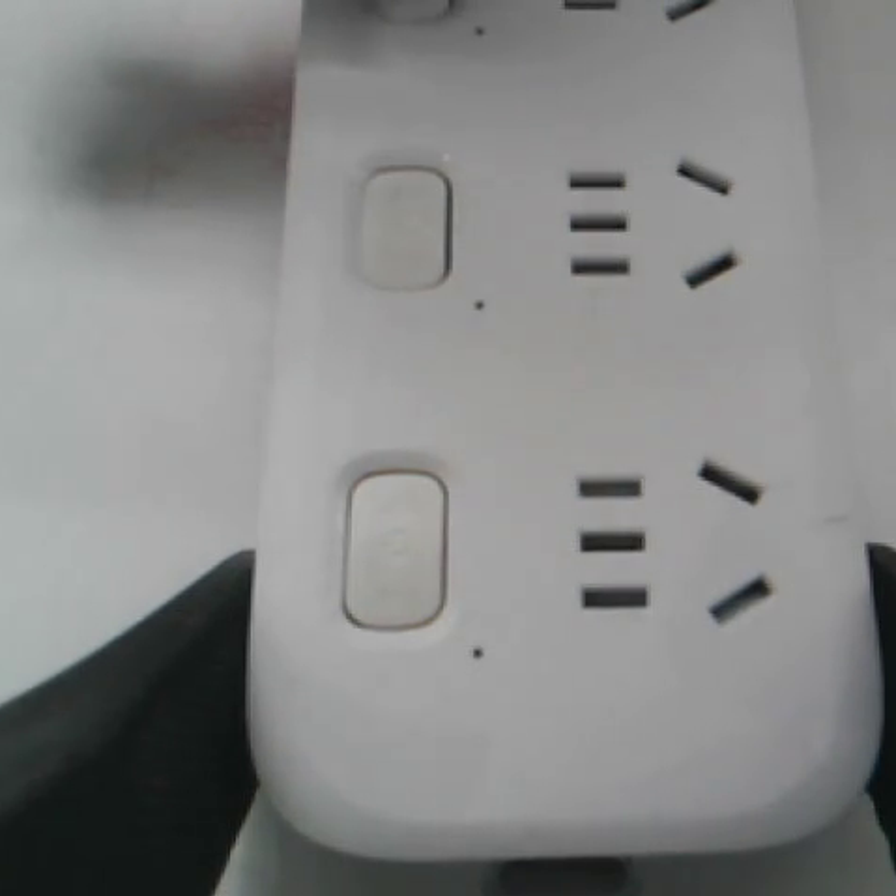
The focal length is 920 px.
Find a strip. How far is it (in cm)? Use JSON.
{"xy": [556, 375], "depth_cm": 10.7}
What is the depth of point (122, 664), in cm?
8.5
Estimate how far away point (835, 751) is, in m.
0.095
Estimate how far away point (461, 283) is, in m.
0.110
